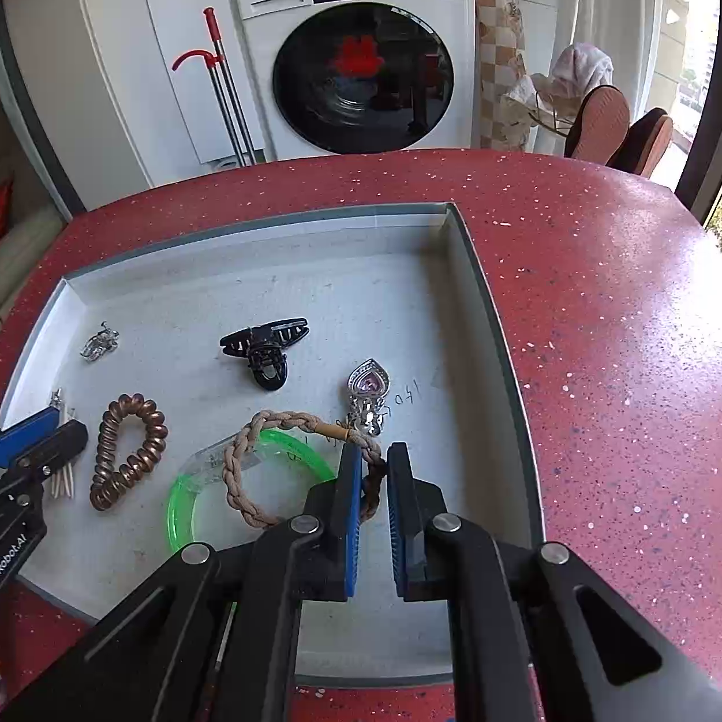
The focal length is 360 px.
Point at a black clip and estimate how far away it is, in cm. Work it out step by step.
Location: (262, 343)
Edge pixels: (261, 325), (277, 389)
Size in pixels = √((277 - 261)² + (389 - 325)²) = 66 px
Actual size ≈ 3.0 cm
Depth = focal length · actual size / size in pixels = 360 · 3.0 / 66 = 16.4 cm
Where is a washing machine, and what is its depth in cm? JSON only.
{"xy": [362, 61], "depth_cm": 68.1}
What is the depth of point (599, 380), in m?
0.153
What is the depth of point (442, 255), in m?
0.196
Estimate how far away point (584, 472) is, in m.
0.131
